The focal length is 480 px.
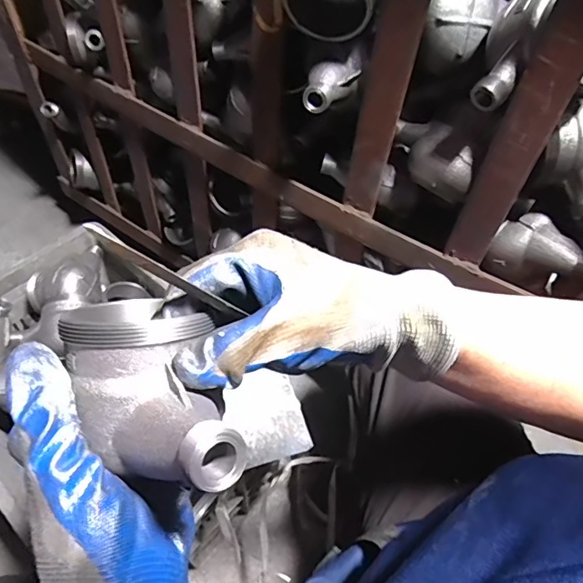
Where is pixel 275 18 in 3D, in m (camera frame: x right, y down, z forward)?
(-0.016, -0.267, 0.469)

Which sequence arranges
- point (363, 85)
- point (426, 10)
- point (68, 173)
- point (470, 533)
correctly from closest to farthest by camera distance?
point (470, 533), point (426, 10), point (363, 85), point (68, 173)

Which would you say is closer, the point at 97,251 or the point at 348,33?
the point at 348,33

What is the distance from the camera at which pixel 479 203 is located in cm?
47.7

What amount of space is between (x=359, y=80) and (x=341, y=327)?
1.071 feet

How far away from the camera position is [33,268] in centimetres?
73.3

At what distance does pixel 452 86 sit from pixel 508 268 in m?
0.19

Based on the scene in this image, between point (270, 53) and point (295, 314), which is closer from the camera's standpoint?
point (295, 314)

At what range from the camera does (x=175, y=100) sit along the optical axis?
2.097ft

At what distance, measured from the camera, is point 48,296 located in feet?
2.31

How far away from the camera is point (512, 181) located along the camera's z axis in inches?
17.31

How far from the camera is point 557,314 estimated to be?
0.995 feet

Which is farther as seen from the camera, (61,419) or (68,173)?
(68,173)

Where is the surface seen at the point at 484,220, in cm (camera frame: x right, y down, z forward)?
(19.5, -7.1, 48.5)

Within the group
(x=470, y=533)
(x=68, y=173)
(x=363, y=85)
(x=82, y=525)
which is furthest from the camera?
(x=68, y=173)

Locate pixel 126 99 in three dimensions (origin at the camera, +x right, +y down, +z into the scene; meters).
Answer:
(-0.236, -0.276, 0.689)

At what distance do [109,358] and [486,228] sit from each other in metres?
0.40

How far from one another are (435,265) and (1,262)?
3.050 ft

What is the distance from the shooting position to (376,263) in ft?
2.03

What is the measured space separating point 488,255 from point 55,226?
979 mm

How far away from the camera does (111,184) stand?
36.35 inches

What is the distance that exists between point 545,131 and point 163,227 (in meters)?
0.67

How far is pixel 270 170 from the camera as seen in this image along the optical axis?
1.967 feet
